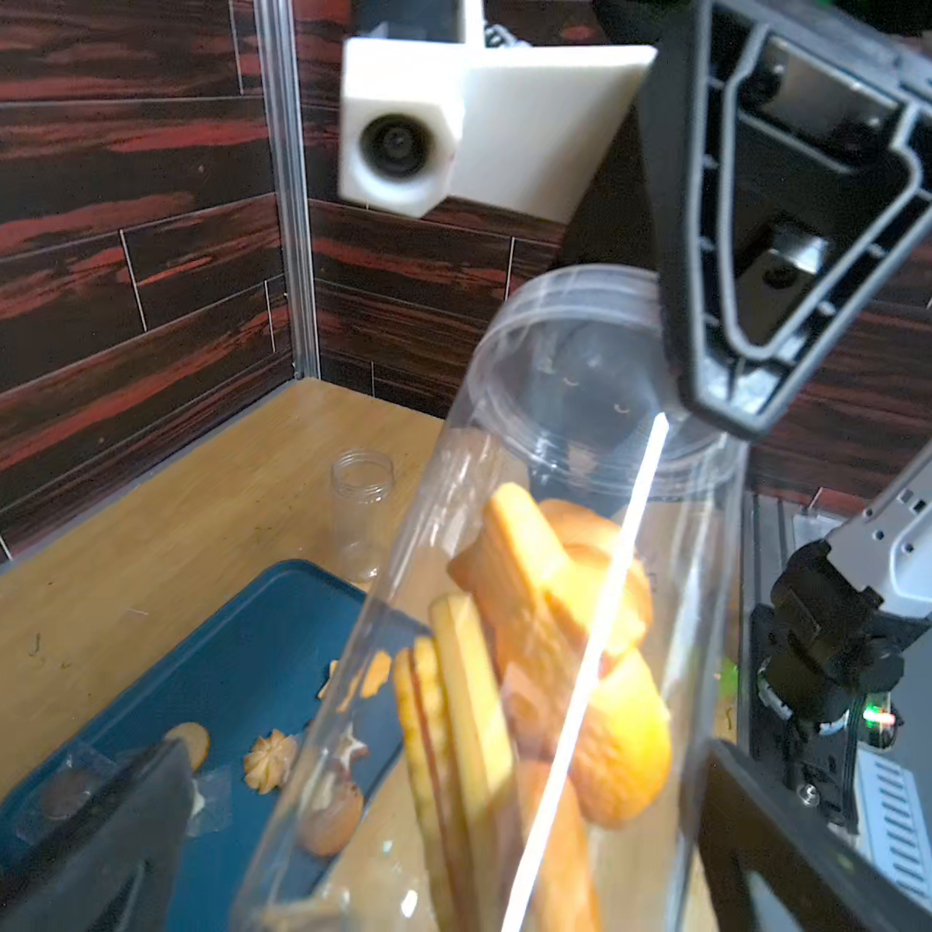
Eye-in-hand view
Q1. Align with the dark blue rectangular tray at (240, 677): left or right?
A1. left

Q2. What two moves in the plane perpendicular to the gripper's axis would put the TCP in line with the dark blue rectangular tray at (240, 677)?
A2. left: 6.6 in, down: 10.7 in

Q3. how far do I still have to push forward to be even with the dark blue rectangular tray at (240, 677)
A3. 10.7 in

